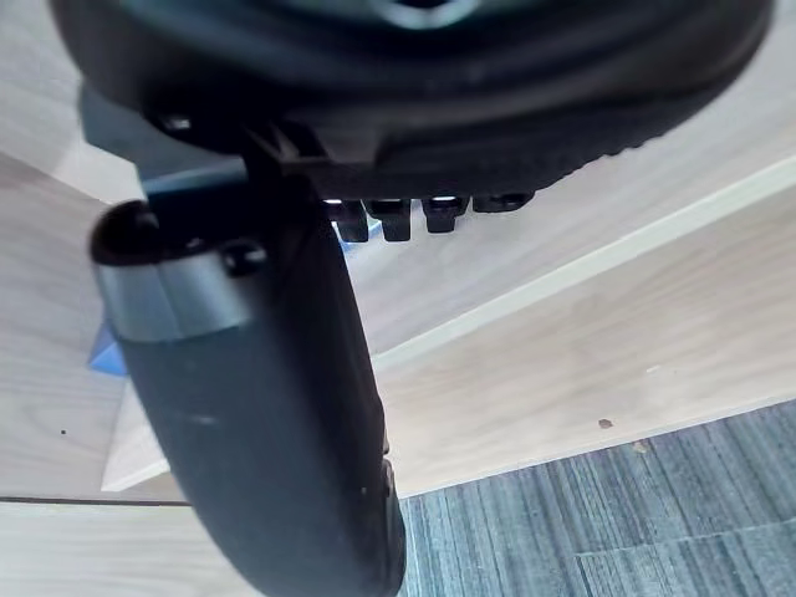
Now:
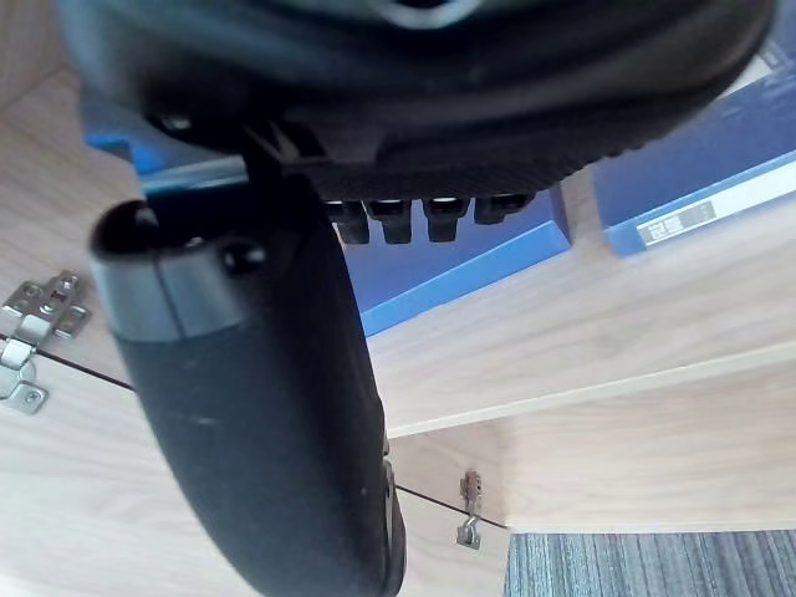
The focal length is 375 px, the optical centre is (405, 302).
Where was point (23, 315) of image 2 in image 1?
out of view
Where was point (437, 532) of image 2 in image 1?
hidden
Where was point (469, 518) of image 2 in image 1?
hidden
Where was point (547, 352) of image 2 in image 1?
hidden
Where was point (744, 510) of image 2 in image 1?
[544, 444]
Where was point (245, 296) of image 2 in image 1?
on the gripper
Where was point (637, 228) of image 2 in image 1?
hidden
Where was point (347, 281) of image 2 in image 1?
on the gripper
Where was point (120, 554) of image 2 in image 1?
out of view
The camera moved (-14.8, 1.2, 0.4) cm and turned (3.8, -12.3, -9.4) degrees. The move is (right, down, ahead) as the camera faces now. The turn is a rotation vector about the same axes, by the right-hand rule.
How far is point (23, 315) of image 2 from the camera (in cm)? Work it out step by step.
Match in image 1: out of view, so can't triangulate
Depth by eye: about 26.7 cm
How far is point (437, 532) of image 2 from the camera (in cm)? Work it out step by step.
Match in image 1: hidden, so can't triangulate
Depth by eye: about 50.9 cm
